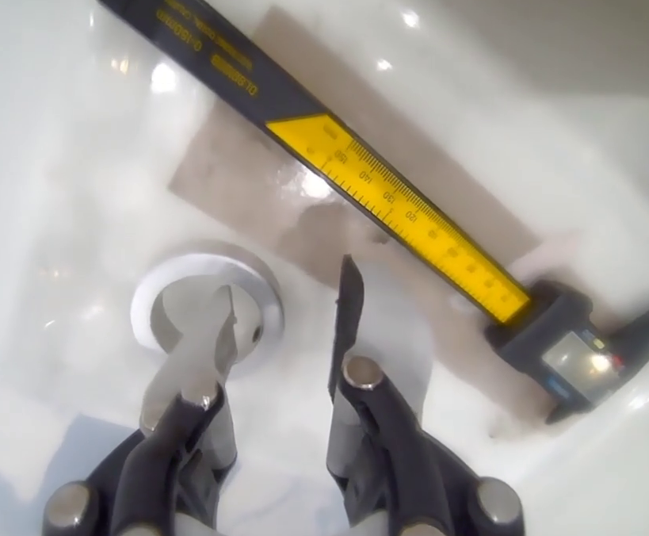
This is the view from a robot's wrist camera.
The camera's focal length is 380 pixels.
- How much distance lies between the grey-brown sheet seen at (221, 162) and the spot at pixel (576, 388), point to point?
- Approximately 16.2 centimeters.
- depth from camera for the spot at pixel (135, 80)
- Its depth is about 10.5 centimeters.
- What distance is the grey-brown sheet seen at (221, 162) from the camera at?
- Estimated at 11.7 centimeters.
